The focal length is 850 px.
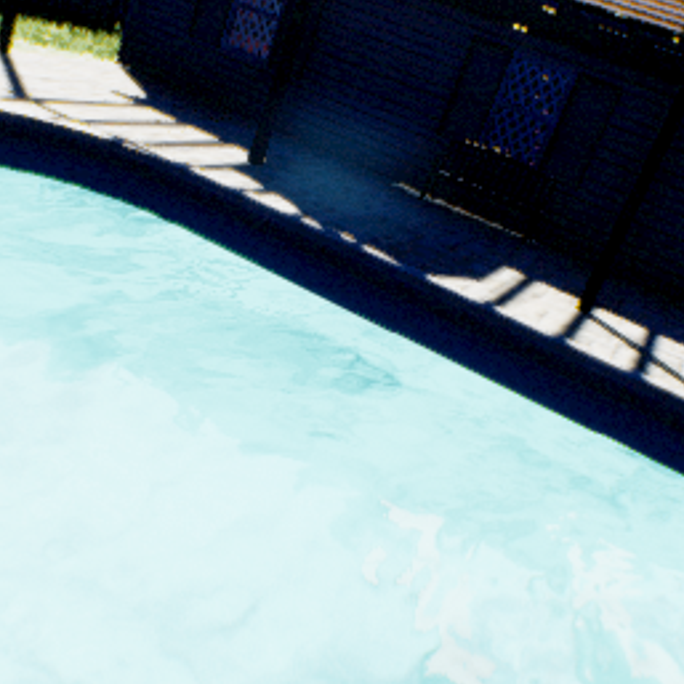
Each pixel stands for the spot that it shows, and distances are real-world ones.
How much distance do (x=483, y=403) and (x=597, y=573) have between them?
6.56 feet

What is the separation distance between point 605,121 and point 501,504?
21.2 ft

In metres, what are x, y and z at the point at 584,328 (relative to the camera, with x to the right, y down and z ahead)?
(2.69, -0.18, 9.69)

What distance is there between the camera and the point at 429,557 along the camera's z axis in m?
8.69

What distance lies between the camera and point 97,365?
33.8 ft

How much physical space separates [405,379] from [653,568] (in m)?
3.14

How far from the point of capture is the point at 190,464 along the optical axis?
9095mm

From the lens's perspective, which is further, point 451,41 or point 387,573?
point 451,41

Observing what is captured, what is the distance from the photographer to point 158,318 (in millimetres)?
10624

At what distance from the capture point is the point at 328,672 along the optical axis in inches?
279

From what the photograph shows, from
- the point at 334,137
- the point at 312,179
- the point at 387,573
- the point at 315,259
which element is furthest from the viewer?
the point at 334,137

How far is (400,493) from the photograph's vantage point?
9816 millimetres

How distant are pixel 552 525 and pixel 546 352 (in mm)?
1873

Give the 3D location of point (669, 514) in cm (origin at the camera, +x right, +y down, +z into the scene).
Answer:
(322, 169, 868)

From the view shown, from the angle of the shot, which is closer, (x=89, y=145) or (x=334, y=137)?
(x=89, y=145)

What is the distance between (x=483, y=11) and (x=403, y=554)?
28.3 ft

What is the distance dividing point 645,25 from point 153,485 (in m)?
9.25

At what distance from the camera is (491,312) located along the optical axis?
8881mm

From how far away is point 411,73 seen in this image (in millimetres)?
13733

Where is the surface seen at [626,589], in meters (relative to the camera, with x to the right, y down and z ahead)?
(2.73, 2.37, 8.49)

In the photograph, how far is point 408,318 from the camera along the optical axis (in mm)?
9313

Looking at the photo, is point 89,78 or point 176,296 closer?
point 176,296

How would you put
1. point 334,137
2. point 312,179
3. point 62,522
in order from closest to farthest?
point 62,522
point 312,179
point 334,137
